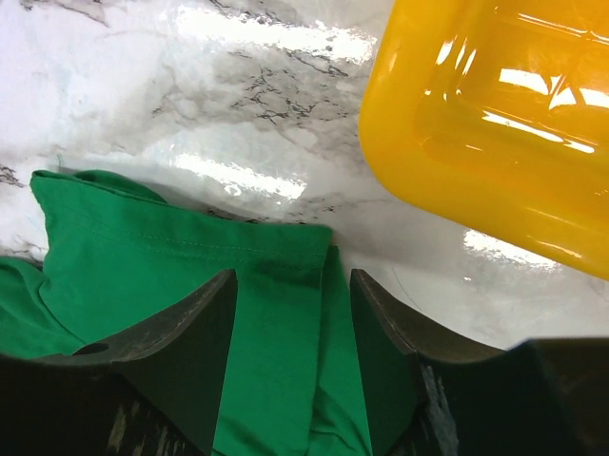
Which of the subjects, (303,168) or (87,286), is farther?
(87,286)

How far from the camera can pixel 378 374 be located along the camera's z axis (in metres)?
0.096

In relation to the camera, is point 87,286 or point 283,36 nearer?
point 283,36

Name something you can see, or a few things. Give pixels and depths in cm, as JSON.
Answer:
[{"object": "yellow tray", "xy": [495, 142], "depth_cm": 12.4}]

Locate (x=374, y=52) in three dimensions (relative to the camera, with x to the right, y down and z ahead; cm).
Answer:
(2.4, -6.3, 13.2)

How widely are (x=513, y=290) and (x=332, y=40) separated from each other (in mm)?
120

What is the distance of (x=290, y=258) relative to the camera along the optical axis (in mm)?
165

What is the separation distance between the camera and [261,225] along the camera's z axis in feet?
0.560

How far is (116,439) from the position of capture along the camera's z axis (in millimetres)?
62

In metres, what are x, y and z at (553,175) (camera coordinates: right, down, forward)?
(0.076, -0.017, 0.114)

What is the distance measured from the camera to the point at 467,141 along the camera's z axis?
127 millimetres

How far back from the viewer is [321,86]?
5.61 inches

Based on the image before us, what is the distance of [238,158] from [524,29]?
115 mm

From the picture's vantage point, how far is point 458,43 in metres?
0.118

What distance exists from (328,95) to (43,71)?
5.76 inches

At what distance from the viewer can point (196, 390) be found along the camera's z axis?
97 millimetres

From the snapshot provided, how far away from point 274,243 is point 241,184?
3.2 cm
